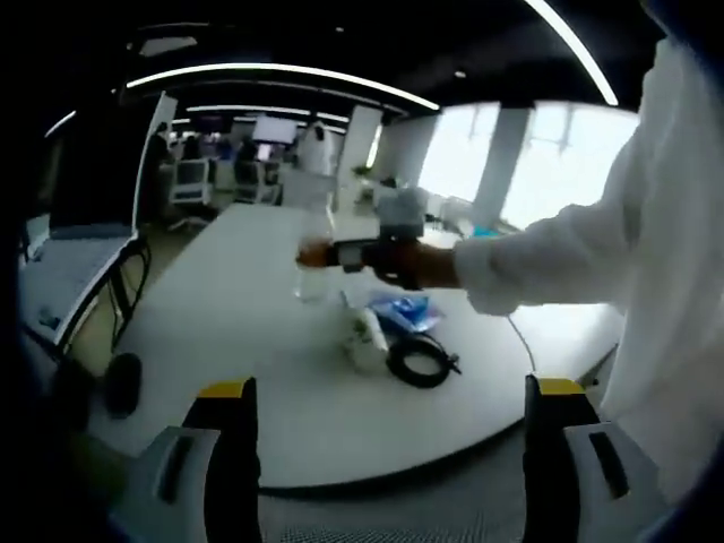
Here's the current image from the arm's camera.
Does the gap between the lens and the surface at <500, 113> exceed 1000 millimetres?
Yes.
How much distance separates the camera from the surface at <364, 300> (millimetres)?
About 513 millimetres.
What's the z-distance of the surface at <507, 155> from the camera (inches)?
About 104.1 inches.
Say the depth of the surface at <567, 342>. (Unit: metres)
About 0.568 metres.
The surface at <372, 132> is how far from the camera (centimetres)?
About 504.9 centimetres.
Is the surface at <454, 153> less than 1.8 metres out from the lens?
No.
